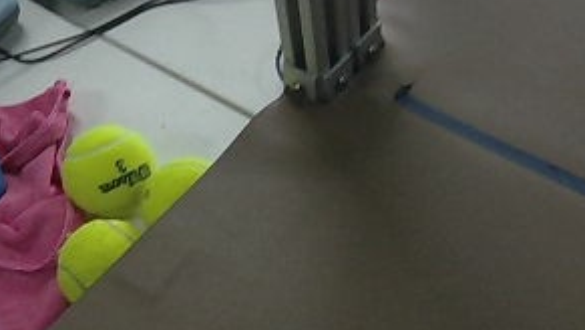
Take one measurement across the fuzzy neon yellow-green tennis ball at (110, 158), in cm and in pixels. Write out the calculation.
Actual span ≈ 6.5 cm
Opposite edges: (90, 212), (122, 127)
Apparent span = sqrt((122 - 90)^2 + (212 - 127)^2) = 91 px
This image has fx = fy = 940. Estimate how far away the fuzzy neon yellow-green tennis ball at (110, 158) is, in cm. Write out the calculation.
Depth = focal length * actual span / apparent span = 940 * 6.5 / 91 = 67.1 cm
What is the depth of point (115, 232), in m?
0.61
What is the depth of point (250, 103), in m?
0.74
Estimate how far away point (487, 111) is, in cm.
56.0
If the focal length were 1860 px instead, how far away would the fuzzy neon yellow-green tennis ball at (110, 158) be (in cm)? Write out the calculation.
Depth = focal length * actual span / apparent span = 1860 * 6.5 / 91 = 132.9 cm
